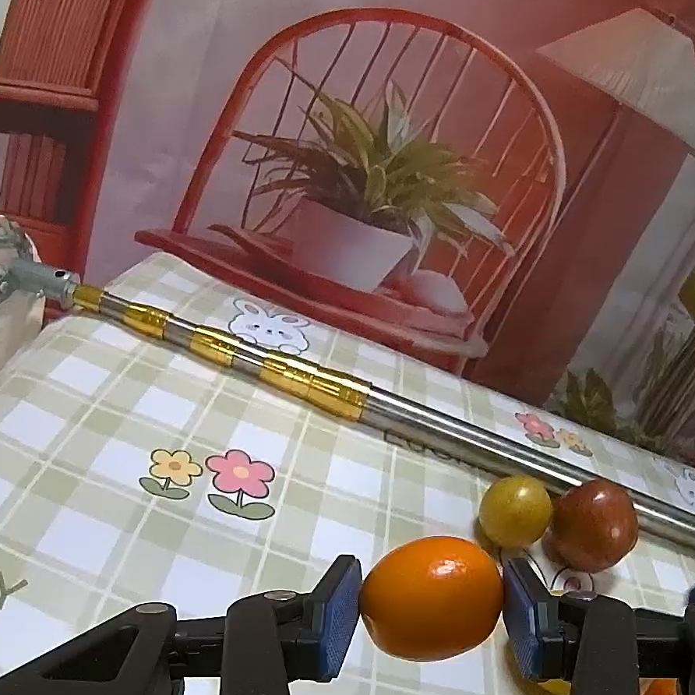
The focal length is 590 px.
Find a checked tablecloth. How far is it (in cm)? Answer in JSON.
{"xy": [73, 499], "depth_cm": 24.5}
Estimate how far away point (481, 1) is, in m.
0.475
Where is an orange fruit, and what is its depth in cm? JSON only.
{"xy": [432, 592], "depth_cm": 12.8}
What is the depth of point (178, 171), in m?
0.551
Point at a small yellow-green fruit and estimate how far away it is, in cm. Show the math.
Position in the image: (515, 512)
Endpoints: (487, 490), (542, 535)
Apparent span = sqrt((542 - 487)^2 + (535 - 490)^2) = 71 px
Physical span: about 4.3 cm
Depth = focal length * physical span / apparent span = 590 * 4.3 / 71 = 35.7 cm
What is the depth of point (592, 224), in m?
0.626
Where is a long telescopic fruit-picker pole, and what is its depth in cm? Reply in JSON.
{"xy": [361, 399], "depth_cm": 39.1}
